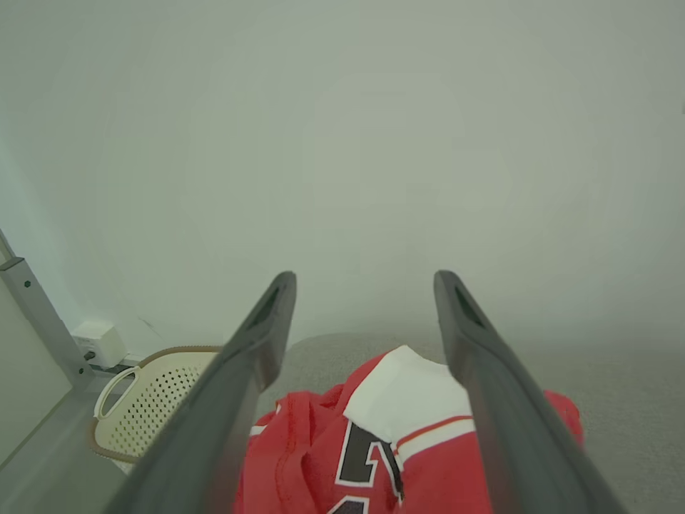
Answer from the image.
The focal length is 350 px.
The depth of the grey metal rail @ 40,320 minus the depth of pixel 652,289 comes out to 0.254 meters.
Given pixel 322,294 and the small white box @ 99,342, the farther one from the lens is the small white box @ 99,342.
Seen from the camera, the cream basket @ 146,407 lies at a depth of 0.650 meters.
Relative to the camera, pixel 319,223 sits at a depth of 0.482 meters.
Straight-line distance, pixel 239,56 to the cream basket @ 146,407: 0.615 meters.
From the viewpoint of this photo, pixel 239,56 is 0.407 meters away.
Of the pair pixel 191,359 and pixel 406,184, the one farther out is pixel 191,359.
